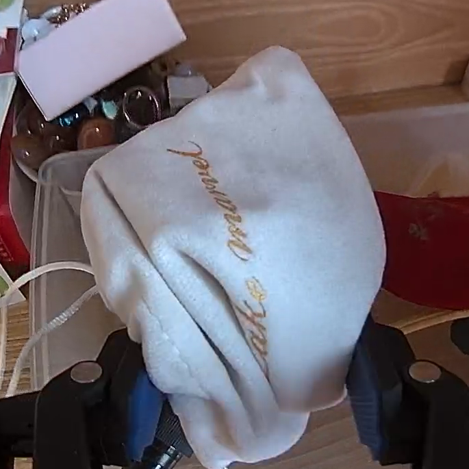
Question: How wide is the white velvet drawstring pouch, for grasping purposes? Measure in inches. Digits only.
Answer: 2.6

Question: How far into the scene is the white velvet drawstring pouch, counting from the camera? Measure in inches. Digits only.
Answer: 3.4

